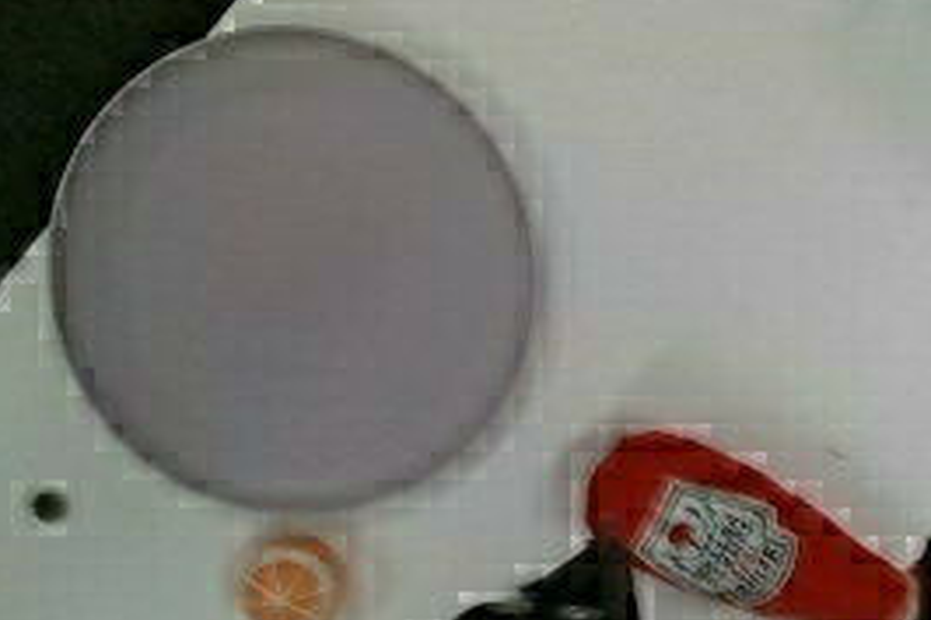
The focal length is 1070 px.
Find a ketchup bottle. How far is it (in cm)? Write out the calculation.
Location: (743, 544)
Opposite edges: (726, 601), (783, 485)
Apparent span = sqrt((783 - 726)^2 + (601 - 485)^2) = 129 px
Real span ≈ 6.6 cm
Depth = focal length * real span / apparent span = 1070 * 6.6 / 129 = 54.7 cm
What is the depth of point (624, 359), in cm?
56.4
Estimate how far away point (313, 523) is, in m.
0.563
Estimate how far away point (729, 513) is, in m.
0.545
